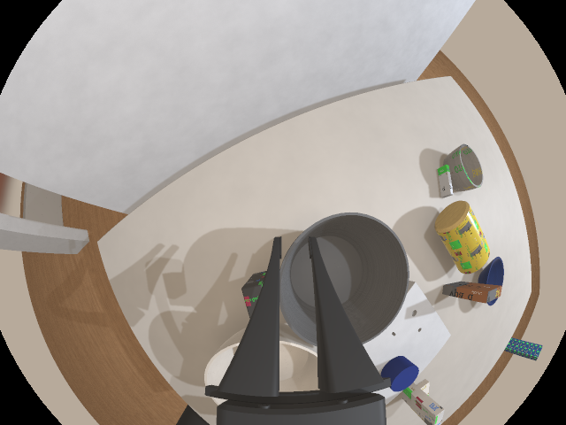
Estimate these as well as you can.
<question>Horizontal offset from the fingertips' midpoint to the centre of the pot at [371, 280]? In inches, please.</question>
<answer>3</answer>
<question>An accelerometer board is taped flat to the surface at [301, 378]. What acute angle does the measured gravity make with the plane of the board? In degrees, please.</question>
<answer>17</answer>
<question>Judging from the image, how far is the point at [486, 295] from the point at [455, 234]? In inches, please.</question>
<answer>4</answer>
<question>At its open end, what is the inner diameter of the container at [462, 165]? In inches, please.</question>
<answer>3</answer>
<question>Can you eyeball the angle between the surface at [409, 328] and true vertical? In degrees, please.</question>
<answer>90</answer>
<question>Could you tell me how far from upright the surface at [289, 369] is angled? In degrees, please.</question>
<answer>90</answer>
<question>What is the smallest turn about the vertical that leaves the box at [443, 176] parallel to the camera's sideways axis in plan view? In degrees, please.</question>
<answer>84</answer>
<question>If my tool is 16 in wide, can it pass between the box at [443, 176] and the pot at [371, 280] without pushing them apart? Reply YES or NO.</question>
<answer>NO.</answer>
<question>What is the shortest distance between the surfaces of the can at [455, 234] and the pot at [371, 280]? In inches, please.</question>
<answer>5</answer>
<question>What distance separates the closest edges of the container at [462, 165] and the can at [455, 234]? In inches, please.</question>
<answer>2</answer>
